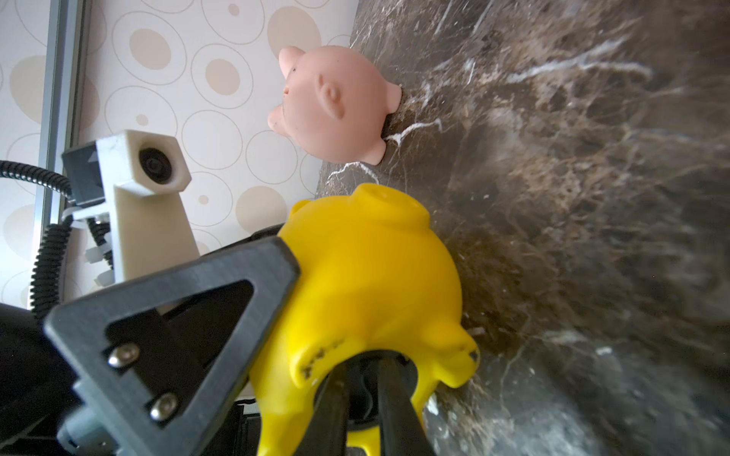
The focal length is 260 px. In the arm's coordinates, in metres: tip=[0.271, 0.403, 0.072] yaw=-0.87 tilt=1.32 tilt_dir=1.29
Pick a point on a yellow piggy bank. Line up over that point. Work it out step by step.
Yellow piggy bank: pixel (376, 296)
Where the gripper would land: (370, 372)
Gap right in the image ≈ 0.019 m
Gap up in the image ≈ 0.022 m
Image right, in the arm's axes = (cos(yaw), sin(yaw)) = (cos(-0.87), sin(-0.87)) = (0.645, -0.764)
Image up, in the arm's axes = (-sin(yaw), cos(yaw)) = (0.764, 0.645)
Move = gap right × image right + gap up × image up = 0.019 × (0.645, -0.764) + 0.022 × (0.764, 0.645) = (0.029, 0.000) m
New position = tip + move = (0.271, 0.403) + (0.029, 0.000) = (0.300, 0.403) m
Distance to move = √(0.029² + 0.000²) = 0.029 m
Already lined up (within 0.02 m)? 0.029 ≥ 0.02, so no
